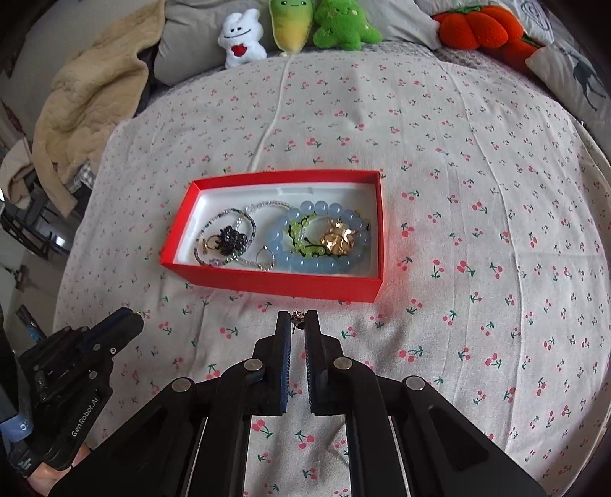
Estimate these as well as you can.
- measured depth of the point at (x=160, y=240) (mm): 259
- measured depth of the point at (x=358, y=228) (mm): 168
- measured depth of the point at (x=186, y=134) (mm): 363
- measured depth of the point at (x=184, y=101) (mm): 378
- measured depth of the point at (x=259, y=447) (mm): 145
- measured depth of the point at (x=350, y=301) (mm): 188
